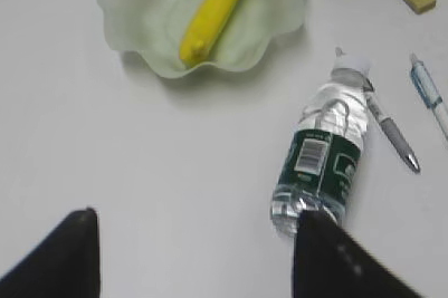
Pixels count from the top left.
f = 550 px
With respect to the fingers, the bottle is located on the right.
Along the camera's viewing axis, the bottle is 45 cm out.
